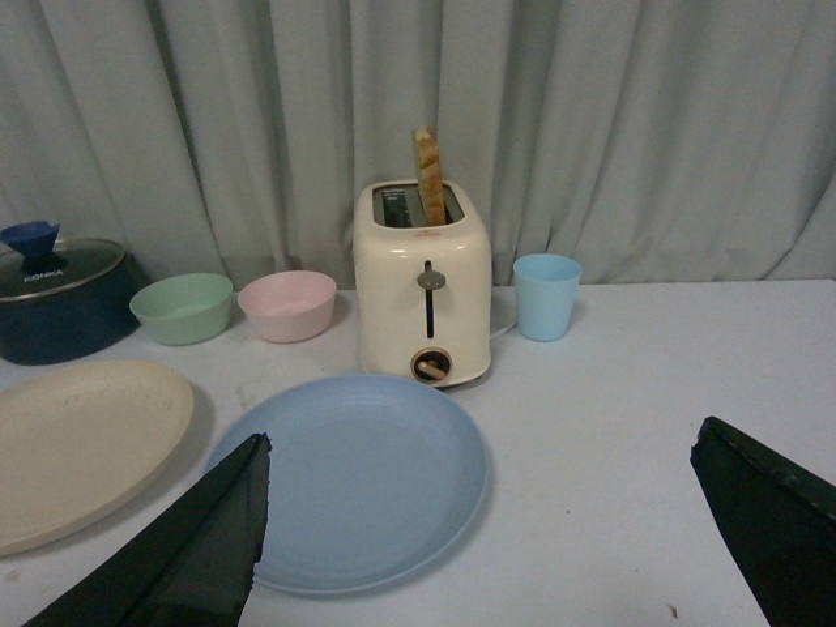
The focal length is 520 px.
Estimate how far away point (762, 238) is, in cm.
68.2
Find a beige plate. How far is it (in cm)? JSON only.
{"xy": [92, 431], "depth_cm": 48.2}
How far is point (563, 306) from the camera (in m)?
0.580
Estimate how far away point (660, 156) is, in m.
0.619
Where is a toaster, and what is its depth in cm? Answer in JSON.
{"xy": [422, 277], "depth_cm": 44.8}
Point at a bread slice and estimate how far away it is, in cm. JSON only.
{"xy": [425, 146], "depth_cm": 49.9}
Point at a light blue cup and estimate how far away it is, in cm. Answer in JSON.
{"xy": [538, 316], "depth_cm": 58.9}
